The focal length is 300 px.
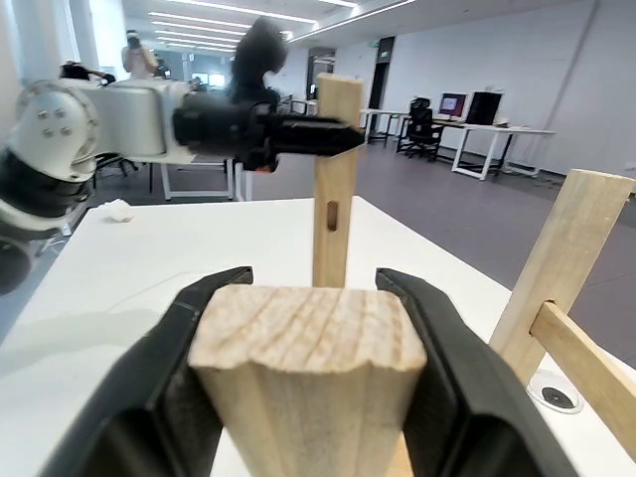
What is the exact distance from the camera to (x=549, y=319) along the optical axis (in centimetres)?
19.8

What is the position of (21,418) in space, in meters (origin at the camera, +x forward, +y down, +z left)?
(0.244, 0.135, 0.245)

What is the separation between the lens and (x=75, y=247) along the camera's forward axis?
1.669ft

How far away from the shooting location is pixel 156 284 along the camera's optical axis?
43.4cm

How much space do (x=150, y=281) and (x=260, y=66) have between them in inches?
13.48

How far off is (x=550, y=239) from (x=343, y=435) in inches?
7.45

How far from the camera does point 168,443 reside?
55 millimetres

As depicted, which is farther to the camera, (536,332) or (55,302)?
(55,302)

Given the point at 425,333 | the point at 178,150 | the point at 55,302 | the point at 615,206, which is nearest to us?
the point at 425,333

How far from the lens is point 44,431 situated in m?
0.237

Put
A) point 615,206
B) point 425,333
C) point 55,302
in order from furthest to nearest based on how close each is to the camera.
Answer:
point 55,302 > point 615,206 > point 425,333

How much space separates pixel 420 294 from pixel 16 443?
0.329 metres

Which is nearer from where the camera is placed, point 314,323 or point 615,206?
point 314,323

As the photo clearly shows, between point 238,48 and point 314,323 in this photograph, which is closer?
point 314,323

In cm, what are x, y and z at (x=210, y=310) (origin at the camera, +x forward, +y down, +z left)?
(6.8, 1.2, 2.4)

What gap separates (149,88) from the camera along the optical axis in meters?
0.220

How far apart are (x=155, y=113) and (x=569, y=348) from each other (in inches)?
12.82

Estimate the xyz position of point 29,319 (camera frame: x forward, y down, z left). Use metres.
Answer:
(0.351, 0.075, 0.337)

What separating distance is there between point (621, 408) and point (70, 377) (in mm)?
416

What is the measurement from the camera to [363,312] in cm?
6.8

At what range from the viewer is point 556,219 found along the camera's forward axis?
0.603 ft

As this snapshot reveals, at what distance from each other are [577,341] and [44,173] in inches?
14.75

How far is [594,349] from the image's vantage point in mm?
174
